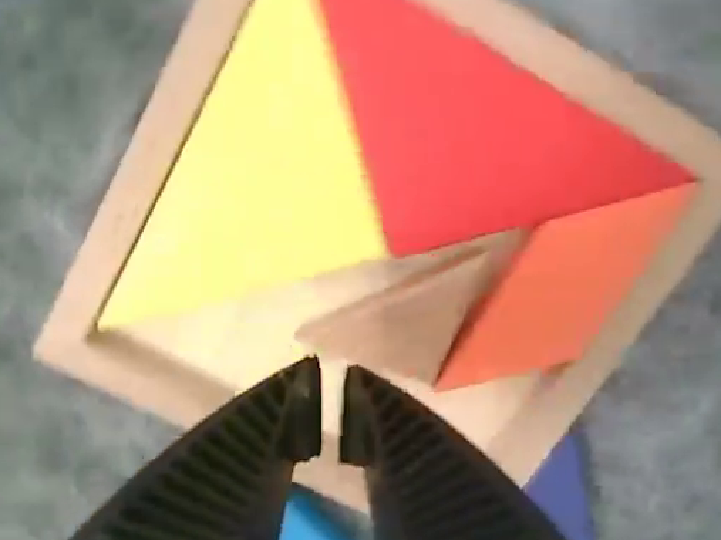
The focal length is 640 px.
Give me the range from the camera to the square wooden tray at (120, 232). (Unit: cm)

Its depth is about 14.7 cm.

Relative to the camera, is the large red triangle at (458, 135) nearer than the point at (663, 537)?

yes

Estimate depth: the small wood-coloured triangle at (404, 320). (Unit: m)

It's 0.156 m away.

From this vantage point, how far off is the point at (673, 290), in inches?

It's roughly 6.4 in from the lens.

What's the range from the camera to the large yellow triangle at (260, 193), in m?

Depth: 0.145 m.

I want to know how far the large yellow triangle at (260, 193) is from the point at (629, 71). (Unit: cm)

Somewhere around 8.7 cm.

